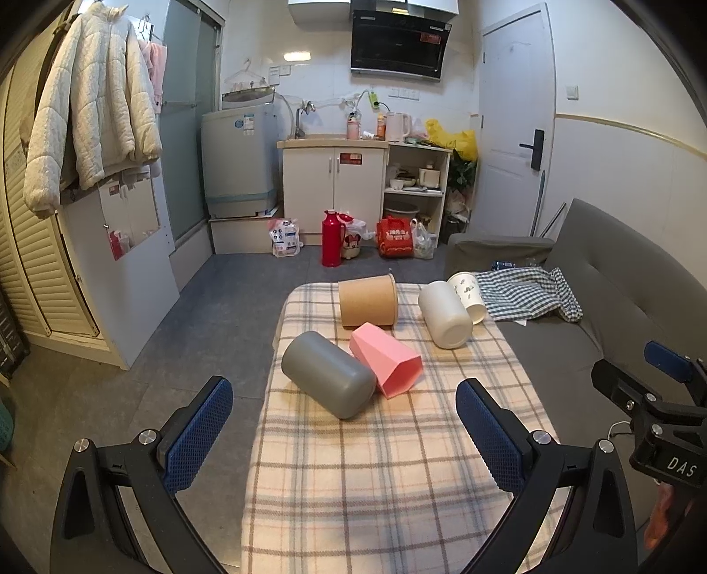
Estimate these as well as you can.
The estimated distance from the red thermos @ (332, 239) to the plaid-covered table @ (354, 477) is 1.518m.
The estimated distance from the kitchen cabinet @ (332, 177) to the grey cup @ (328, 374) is 1.720m.
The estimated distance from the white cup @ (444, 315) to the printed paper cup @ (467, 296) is 0.091m.
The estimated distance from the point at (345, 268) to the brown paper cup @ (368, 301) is 1.350m.
